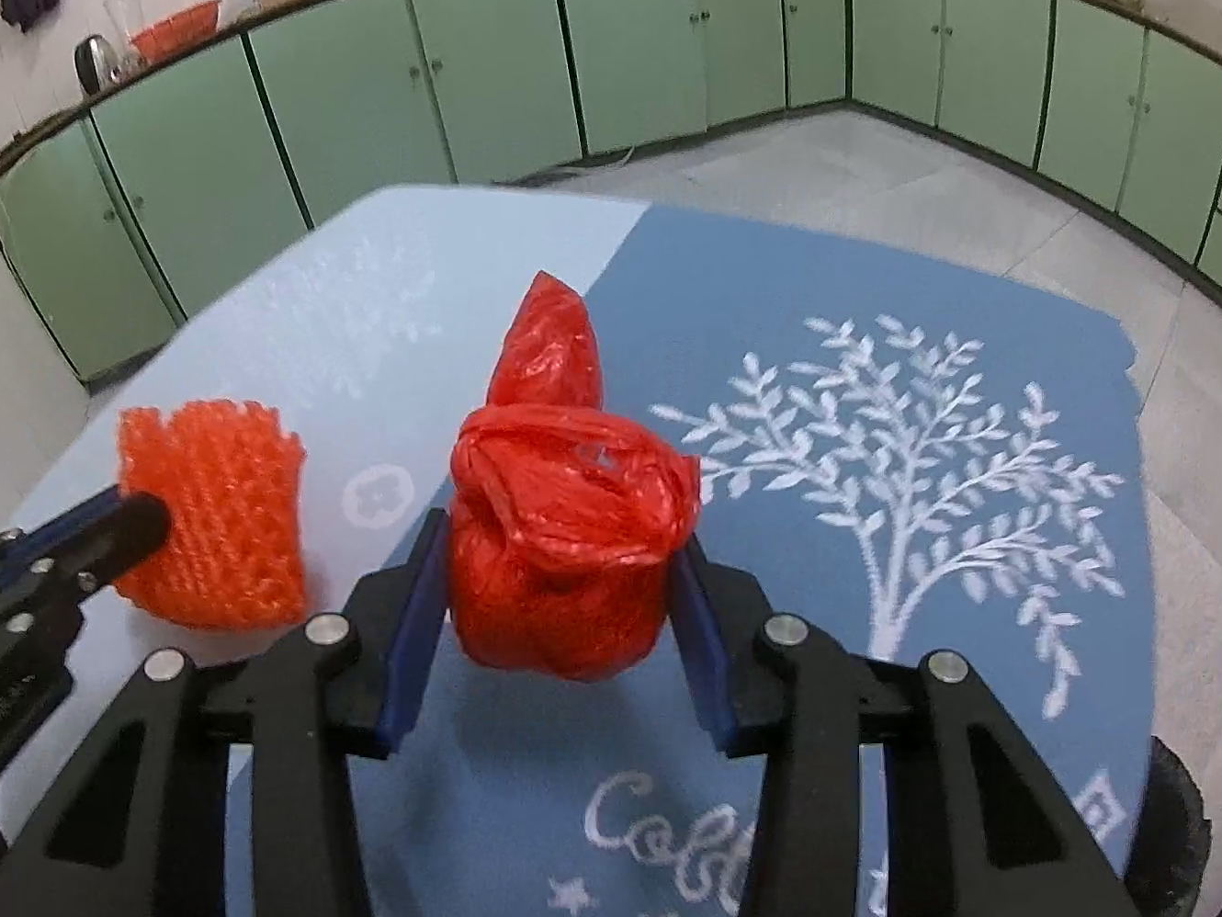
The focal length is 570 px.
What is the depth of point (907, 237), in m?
1.216
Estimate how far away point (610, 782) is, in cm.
12.8
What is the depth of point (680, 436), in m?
0.217
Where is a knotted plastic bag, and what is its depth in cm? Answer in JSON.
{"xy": [573, 508], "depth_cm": 9.7}
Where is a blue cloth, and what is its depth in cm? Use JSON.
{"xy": [548, 828], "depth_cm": 11.9}
